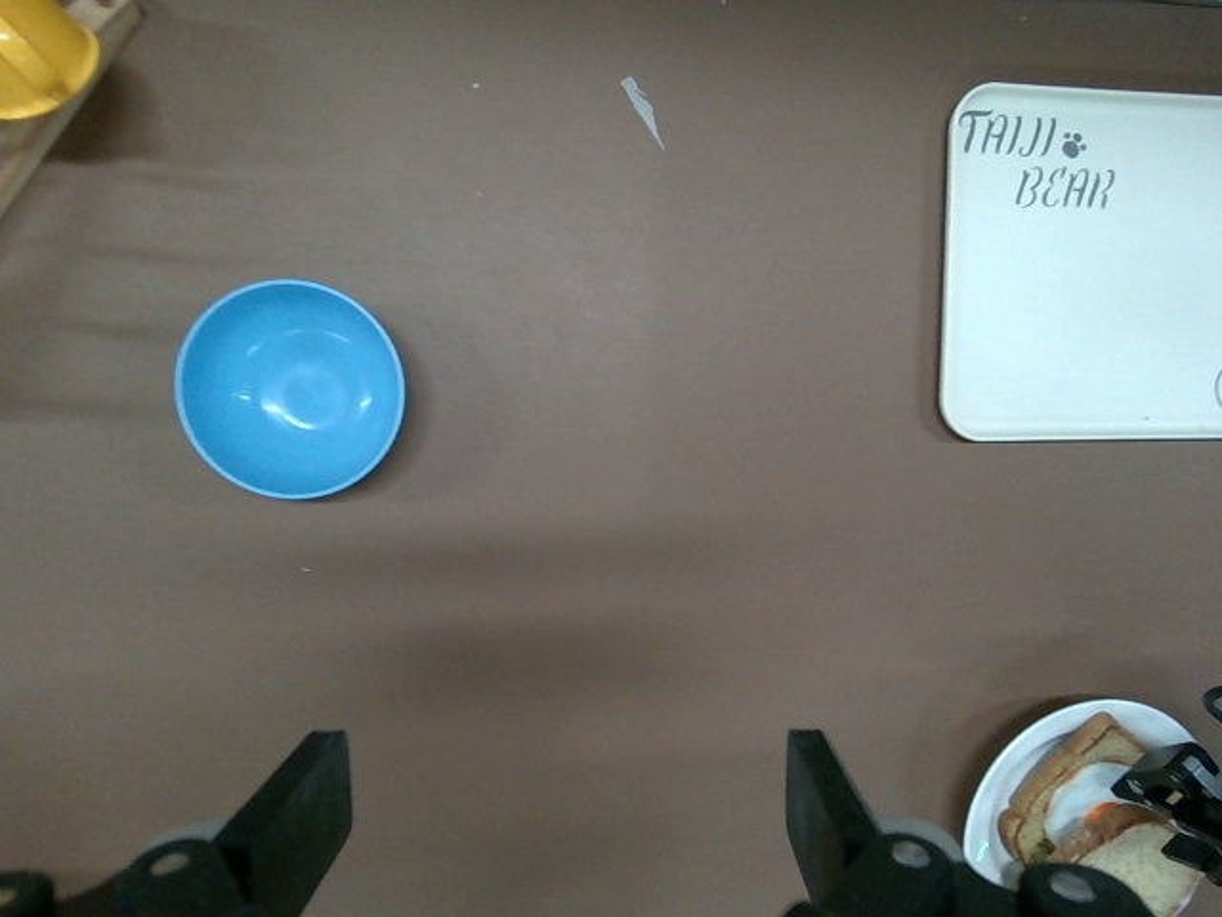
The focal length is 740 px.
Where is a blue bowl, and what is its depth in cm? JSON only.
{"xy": [291, 386], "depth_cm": 49.1}
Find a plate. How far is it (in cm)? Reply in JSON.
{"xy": [1159, 730], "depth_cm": 58.7}
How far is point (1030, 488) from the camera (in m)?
0.586
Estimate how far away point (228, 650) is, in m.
0.514
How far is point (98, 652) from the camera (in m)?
0.503
